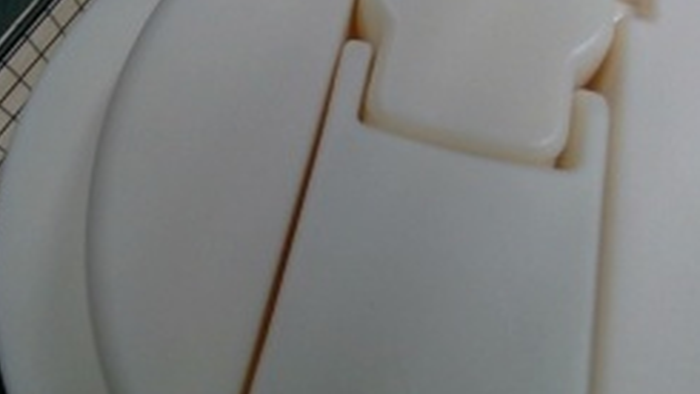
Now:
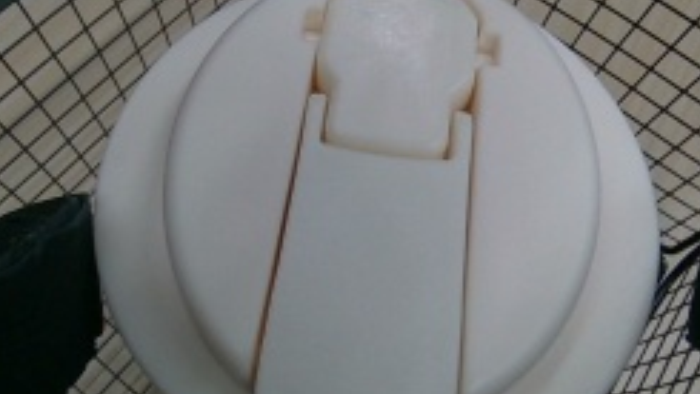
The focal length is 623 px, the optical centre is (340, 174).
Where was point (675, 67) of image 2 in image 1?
hidden
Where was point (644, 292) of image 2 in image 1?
moved
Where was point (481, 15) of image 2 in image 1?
moved
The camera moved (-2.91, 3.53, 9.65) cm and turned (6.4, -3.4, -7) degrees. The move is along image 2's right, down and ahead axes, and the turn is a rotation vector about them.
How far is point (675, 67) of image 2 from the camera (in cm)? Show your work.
Same point in image 1: hidden, so can't triangulate
Estimated depth ≈ 32.0 cm
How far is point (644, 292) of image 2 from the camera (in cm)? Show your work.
Same point in image 1: it moved, so can't triangulate
Estimated depth ≈ 8.6 cm
